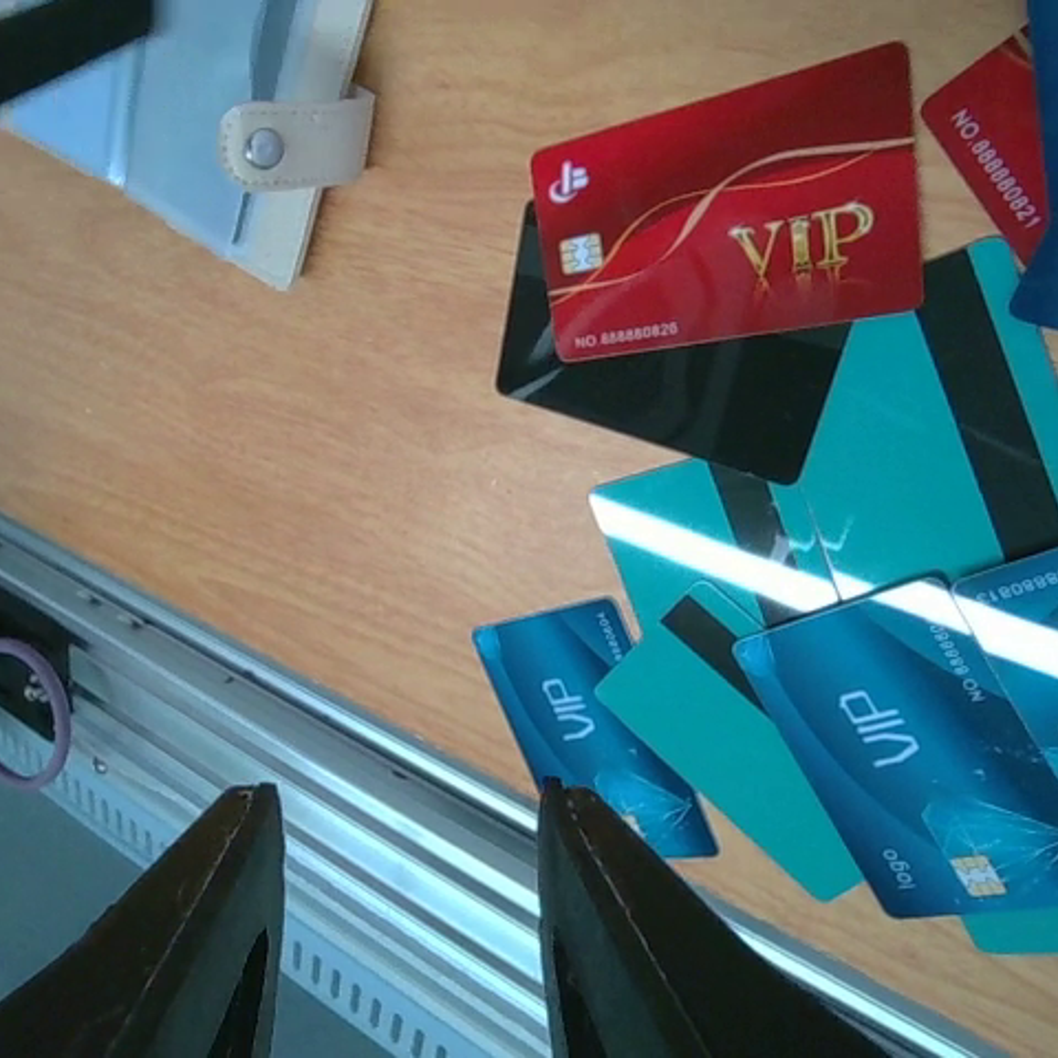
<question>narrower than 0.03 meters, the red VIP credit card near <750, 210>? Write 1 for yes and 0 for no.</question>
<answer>0</answer>
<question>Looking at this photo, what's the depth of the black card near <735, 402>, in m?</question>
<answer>0.211</answer>
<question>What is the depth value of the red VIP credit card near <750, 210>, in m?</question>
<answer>0.196</answer>
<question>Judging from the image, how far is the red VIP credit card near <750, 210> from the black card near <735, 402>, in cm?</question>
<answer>4.4</answer>
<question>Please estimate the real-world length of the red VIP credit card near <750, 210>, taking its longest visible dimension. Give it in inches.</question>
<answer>3.3</answer>
